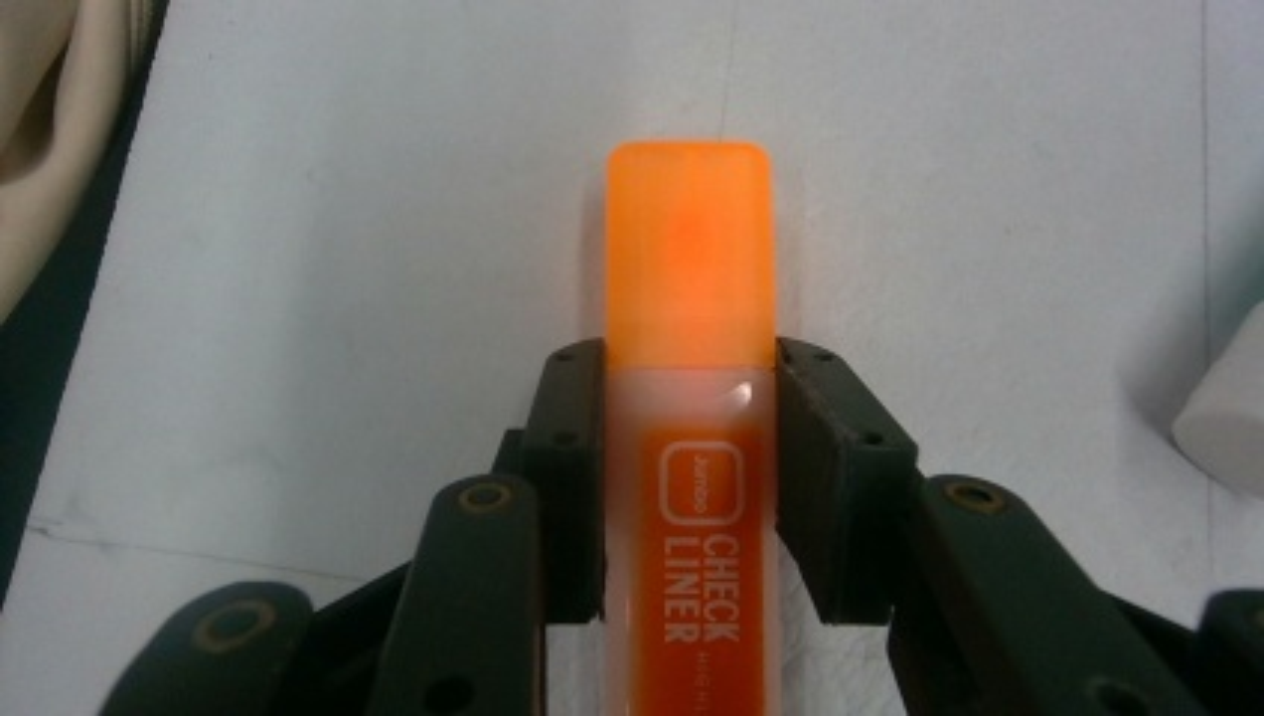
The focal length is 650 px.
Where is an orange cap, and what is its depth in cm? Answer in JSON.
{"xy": [690, 290], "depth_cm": 8.5}
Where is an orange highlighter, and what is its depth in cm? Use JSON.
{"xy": [690, 338], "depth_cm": 8.4}
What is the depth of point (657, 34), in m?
0.12
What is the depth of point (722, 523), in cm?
8.0
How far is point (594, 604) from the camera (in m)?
0.07
